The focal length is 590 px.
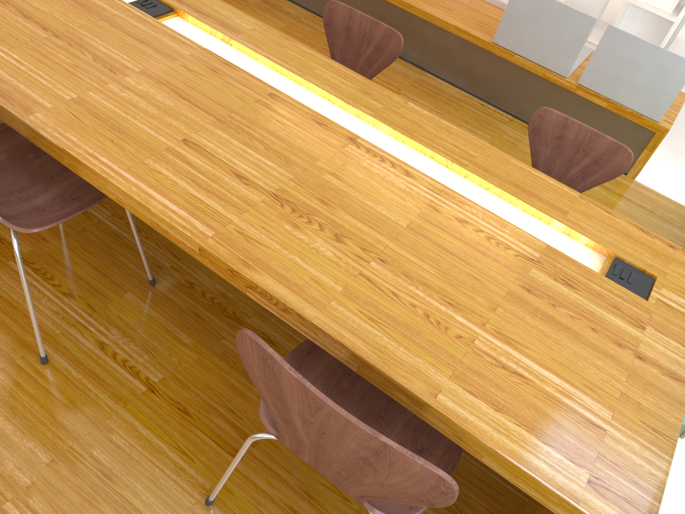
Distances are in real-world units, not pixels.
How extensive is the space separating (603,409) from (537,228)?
1.53 ft

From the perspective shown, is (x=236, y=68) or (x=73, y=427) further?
(x=236, y=68)

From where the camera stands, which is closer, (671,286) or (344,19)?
(671,286)

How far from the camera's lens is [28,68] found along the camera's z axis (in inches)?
52.5

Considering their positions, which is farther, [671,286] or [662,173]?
[662,173]

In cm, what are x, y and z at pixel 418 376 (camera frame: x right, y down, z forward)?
(12, 20, 97)

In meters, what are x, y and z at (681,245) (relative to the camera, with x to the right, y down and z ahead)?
(1.68, -0.05, 2.94)

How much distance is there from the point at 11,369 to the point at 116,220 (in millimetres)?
579

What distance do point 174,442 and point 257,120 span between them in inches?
31.3

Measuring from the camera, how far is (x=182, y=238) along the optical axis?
1.10 metres

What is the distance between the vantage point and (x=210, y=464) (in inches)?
55.8

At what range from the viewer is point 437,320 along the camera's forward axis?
1.06 meters

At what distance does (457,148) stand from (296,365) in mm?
667

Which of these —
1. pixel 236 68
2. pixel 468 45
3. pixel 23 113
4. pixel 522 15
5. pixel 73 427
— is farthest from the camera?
pixel 468 45

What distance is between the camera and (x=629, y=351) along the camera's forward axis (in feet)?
3.63

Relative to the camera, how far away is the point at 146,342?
1.61m

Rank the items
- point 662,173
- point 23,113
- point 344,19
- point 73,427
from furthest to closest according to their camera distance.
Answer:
point 662,173, point 344,19, point 73,427, point 23,113

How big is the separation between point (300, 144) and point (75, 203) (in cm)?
55

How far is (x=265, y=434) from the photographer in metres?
1.11

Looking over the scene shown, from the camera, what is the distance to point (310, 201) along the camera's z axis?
1216 millimetres

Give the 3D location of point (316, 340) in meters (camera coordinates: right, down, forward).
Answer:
(-0.05, 0.15, 1.03)

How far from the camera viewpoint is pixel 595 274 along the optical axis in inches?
48.7

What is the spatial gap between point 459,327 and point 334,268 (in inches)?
9.9
